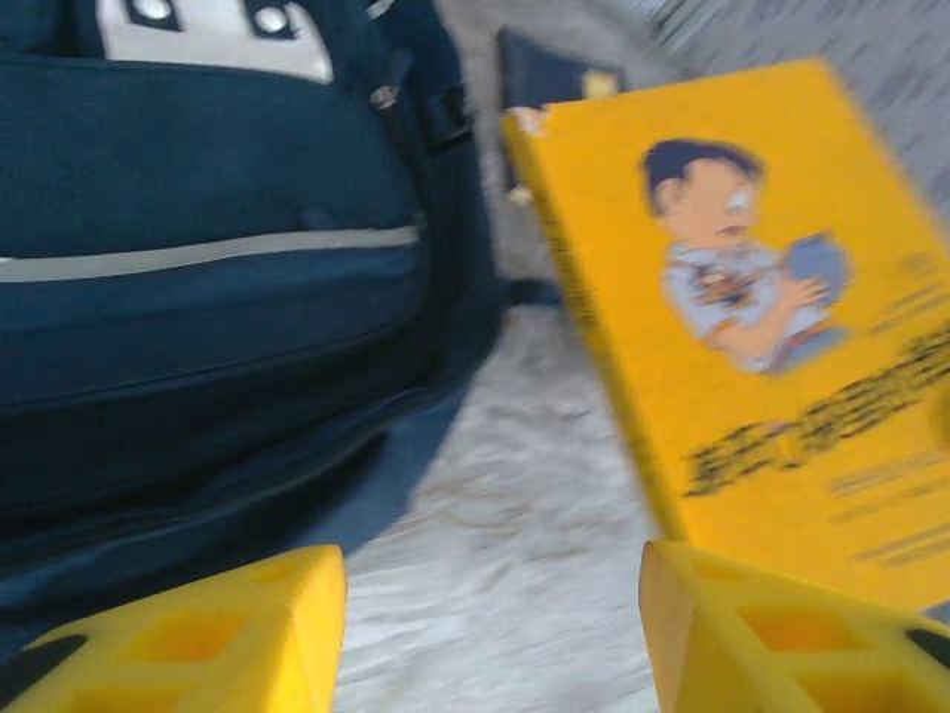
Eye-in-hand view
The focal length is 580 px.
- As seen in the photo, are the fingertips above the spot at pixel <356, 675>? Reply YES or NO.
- YES
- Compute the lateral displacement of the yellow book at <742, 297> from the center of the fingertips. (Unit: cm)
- 9.1 cm right
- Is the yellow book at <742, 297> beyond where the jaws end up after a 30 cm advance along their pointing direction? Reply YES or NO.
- NO
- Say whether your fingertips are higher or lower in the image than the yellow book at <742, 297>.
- lower
